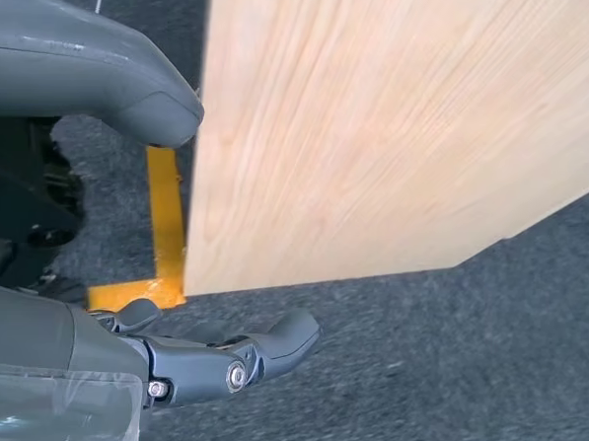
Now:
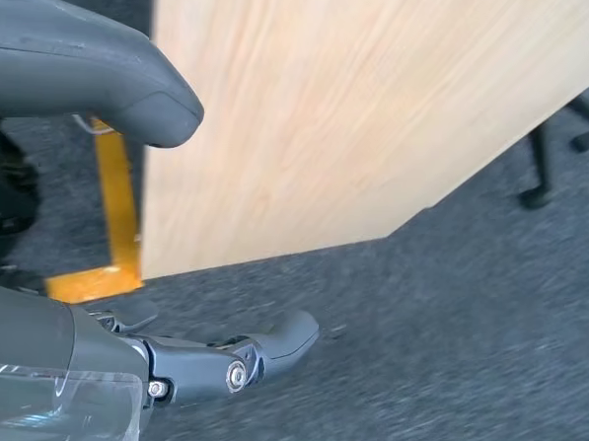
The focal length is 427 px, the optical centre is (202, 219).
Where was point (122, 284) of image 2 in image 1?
[164, 299]
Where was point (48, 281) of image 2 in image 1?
[90, 291]
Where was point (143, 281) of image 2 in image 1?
[185, 298]
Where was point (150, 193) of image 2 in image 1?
[197, 209]
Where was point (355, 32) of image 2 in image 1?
[443, 38]
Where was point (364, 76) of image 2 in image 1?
[448, 89]
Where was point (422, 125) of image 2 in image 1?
[511, 147]
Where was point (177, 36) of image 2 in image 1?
[234, 40]
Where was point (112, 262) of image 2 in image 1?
[156, 276]
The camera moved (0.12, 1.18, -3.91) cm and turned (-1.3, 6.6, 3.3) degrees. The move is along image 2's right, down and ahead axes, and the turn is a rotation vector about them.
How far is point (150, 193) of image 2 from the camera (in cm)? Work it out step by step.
Same point in image 1: (197, 209)
Lens distortion: small
Corrected for the turn = (197, 209) rotated by (1.3, -6.6, -3.3) degrees = (147, 201)
Disparity in y = 201 - 193 = 8 px, too small to triangulate
Estimated depth ~ 55.0 cm
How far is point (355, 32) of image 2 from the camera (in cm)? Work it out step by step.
Same point in image 1: (443, 38)
Lens distortion: small
Corrected for the turn = (443, 38) rotated by (1.3, -6.6, -3.3) degrees = (374, 25)
Disparity in x = 374 - 355 = 19 px
Pixels from centre = 374 - 202 = 172 px
Depth = (focal length * move right - pixels from centre * move ahead) / disparity = (427 * 0.12 - 172 * (-3.91)) / 19 = (51.24 - (-672.52)) / 19 = 723.76 / 19 = 38.1 cm
